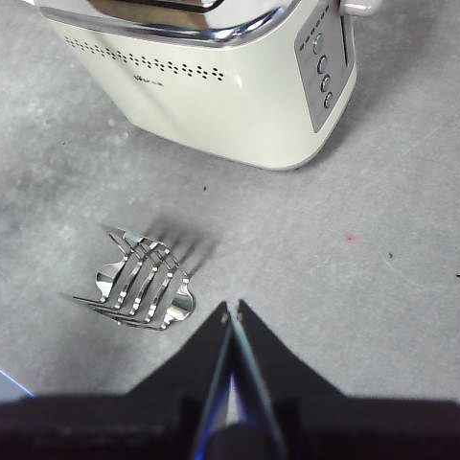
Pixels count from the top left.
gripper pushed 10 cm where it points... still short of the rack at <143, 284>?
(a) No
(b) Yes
b
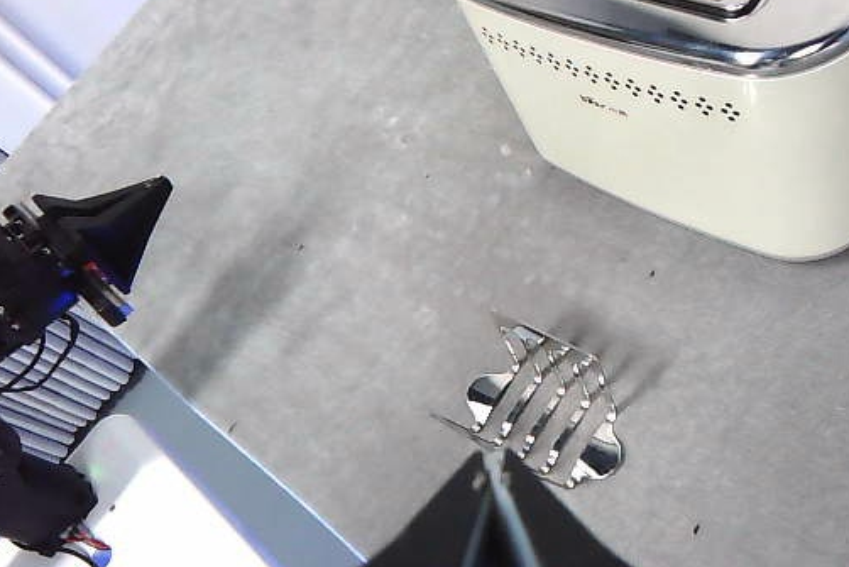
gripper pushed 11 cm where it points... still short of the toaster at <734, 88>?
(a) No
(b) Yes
b
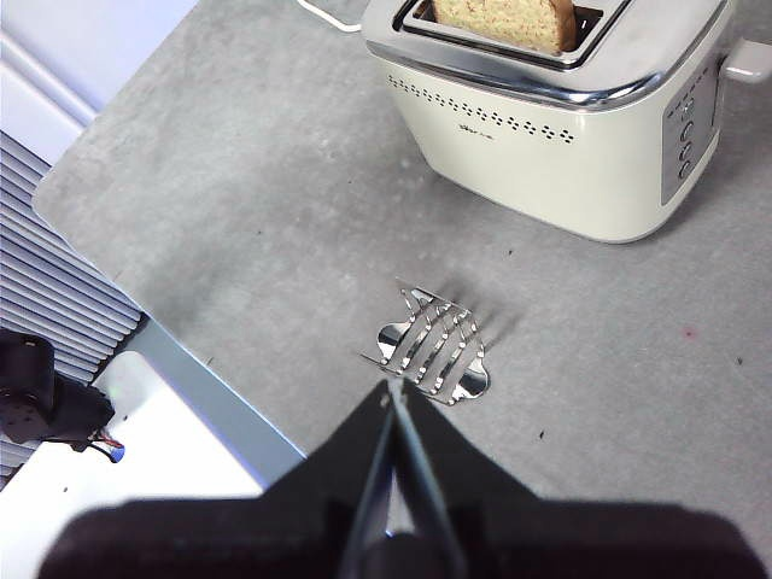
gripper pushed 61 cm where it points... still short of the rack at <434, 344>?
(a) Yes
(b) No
b
